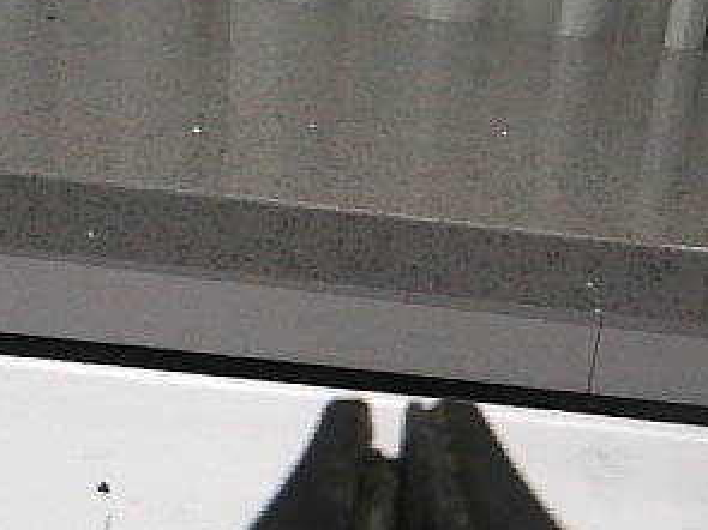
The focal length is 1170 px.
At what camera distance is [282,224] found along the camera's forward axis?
0.574 metres

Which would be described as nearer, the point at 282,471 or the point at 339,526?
the point at 339,526

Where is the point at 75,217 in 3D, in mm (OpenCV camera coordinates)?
(-135, -24, 579)

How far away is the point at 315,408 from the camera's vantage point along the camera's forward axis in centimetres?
58.0

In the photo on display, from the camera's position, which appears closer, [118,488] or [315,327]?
[118,488]

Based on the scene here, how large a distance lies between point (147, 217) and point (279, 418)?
0.383ft

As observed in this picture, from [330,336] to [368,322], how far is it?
2.1cm

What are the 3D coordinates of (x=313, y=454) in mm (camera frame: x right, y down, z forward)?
(-4, 18, 110)

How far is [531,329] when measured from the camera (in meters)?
0.594

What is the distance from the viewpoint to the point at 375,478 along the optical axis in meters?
0.108

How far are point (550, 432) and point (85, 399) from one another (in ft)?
0.737

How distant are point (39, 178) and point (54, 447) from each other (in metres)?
0.131

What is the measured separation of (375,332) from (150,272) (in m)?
0.117

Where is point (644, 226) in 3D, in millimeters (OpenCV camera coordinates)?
(148, -19, 592)

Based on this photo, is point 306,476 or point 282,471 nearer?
point 306,476

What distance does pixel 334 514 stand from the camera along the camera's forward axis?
96mm

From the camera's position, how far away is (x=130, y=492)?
19.61 inches

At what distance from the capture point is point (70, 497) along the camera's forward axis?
49.0 cm

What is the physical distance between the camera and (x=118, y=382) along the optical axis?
23.09 inches

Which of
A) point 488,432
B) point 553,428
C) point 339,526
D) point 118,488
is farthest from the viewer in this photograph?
point 553,428

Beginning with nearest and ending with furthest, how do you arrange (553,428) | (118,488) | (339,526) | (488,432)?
(339,526), (488,432), (118,488), (553,428)

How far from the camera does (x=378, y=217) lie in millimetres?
571

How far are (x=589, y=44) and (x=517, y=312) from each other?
59.1cm
